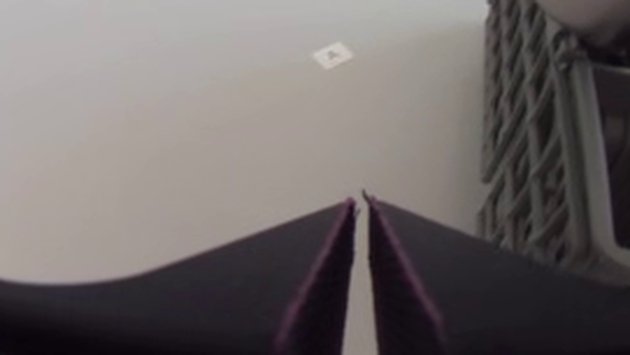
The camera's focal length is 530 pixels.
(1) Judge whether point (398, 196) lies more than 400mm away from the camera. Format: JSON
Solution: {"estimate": false}
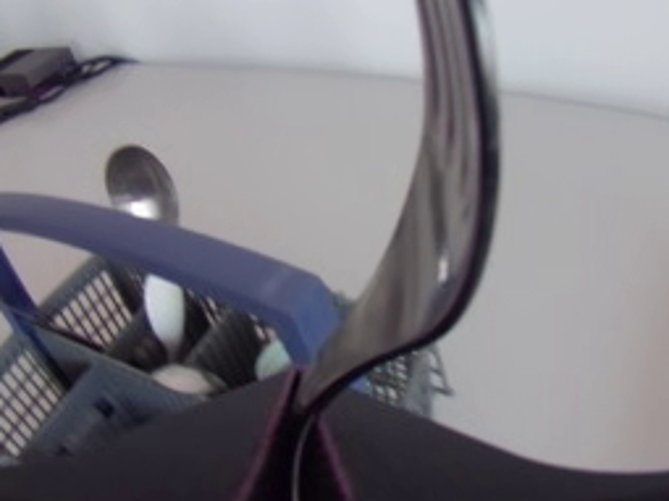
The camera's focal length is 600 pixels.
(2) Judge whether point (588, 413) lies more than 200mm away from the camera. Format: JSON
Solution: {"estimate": true}
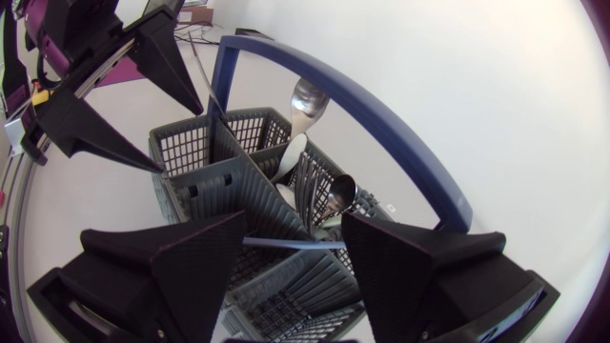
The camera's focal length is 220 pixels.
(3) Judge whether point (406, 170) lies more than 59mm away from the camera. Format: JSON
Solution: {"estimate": true}
